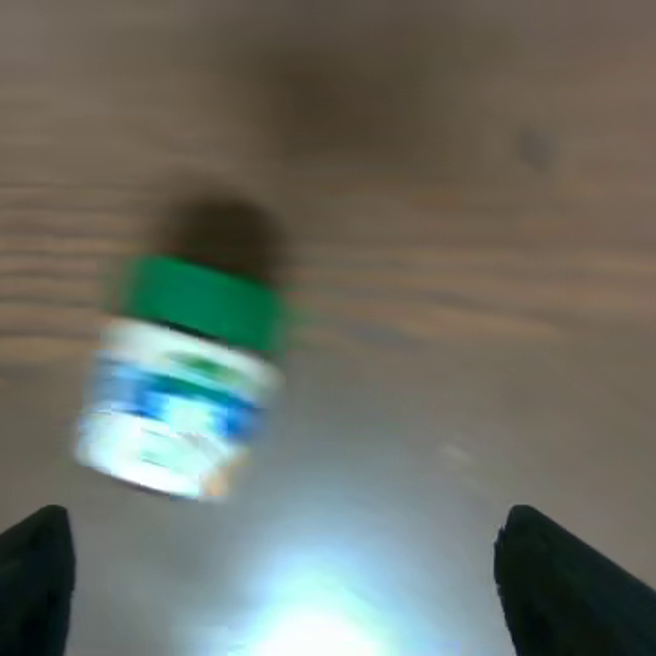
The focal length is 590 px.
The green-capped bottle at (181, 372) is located 5 inches from the end effector's fingertips.
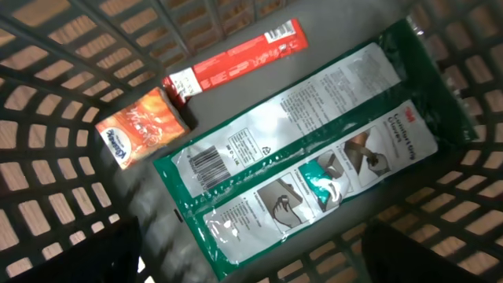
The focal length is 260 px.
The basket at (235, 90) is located 8 inches from the end effector's fingertips.
